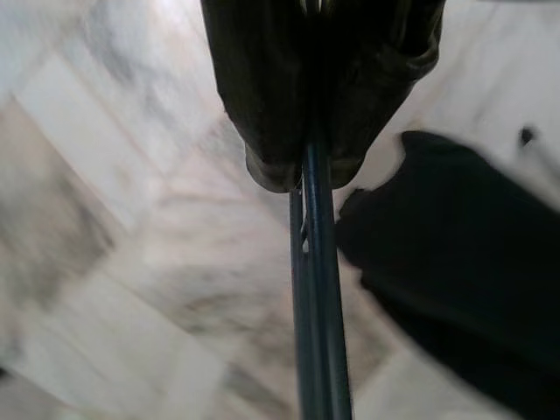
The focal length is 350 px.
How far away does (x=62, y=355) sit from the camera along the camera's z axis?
77.1cm

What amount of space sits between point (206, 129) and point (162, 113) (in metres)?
0.08

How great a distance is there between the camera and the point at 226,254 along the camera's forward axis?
0.71 meters

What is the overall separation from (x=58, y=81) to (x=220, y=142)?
300 mm

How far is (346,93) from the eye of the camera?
6.3 centimetres

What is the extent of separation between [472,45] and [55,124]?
0.79 m

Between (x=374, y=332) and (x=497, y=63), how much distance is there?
61.6 cm

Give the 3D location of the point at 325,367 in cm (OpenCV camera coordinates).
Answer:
(0.8, 2.7, 6.1)

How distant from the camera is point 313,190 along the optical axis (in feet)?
0.22

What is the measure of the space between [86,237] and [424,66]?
74.1cm

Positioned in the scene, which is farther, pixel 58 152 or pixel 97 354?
pixel 97 354

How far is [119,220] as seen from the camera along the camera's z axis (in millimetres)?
673

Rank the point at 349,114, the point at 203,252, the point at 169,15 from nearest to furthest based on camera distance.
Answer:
1. the point at 349,114
2. the point at 169,15
3. the point at 203,252

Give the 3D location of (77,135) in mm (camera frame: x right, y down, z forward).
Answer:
(-370, -146, 633)

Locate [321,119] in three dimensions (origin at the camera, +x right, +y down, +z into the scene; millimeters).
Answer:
(8, -19, 70)

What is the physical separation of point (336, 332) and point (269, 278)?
681 millimetres

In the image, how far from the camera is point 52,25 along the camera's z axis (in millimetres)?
591

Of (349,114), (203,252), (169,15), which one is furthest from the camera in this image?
(203,252)

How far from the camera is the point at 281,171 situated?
79 mm

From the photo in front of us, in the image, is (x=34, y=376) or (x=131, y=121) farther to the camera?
(x=34, y=376)

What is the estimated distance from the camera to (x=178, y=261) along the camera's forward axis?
70.3 centimetres

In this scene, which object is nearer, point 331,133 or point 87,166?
point 331,133

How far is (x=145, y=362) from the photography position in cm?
77.9
